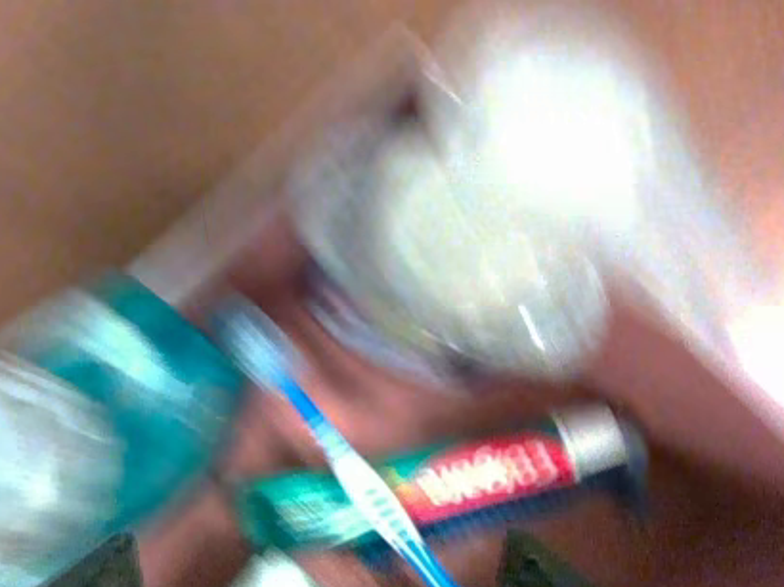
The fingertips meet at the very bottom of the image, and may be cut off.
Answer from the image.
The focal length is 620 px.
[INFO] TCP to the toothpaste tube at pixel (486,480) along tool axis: 11.6 cm
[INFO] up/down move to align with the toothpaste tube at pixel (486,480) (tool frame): down: 7.6 cm
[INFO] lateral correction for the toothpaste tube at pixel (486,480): right: 6.1 cm
